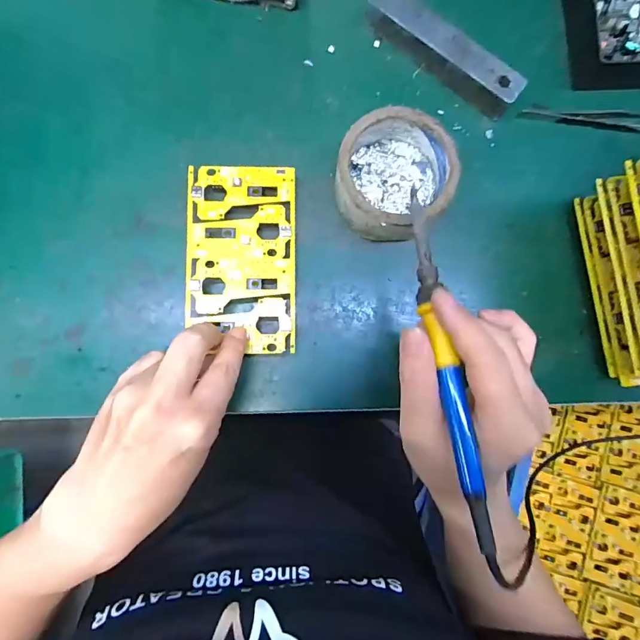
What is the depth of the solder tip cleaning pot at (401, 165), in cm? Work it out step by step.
Edges: (397, 105), (397, 241)
Physical span ≈ 10.2 cm
Span in the image = 241 − 105 = 136 px
Focal length ≈ 410 px
Depth = focal length × physical span / span in the image = 410 × 10.2 / 136 = 30.8 cm
